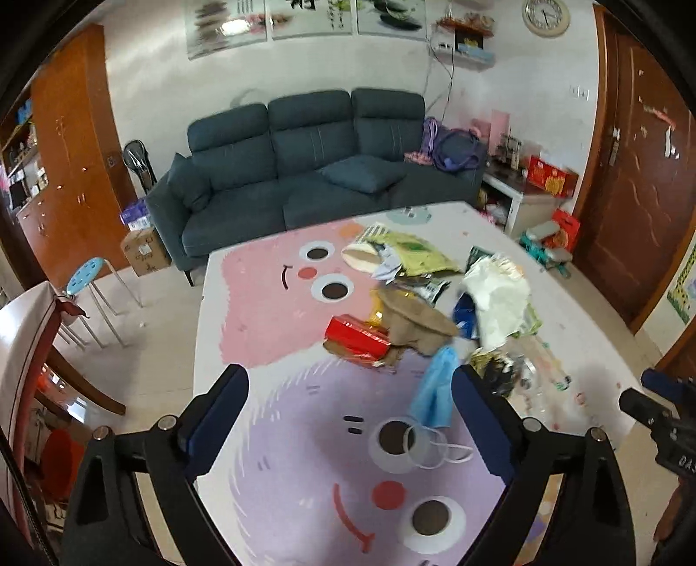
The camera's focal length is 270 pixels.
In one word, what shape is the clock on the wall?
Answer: Round
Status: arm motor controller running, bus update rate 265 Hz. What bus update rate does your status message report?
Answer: 265 Hz
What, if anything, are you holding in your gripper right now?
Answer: Nothing is visibly held between the gripper's jaws.
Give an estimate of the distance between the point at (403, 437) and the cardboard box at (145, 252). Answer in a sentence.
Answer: The actual distance between the point at (403, 437) and the cardboard box at (145, 252) is close to 198.2 centimeters.
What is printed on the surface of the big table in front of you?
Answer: It has cartoon faces with big round eyes on pink and purple fuzzy shapes.
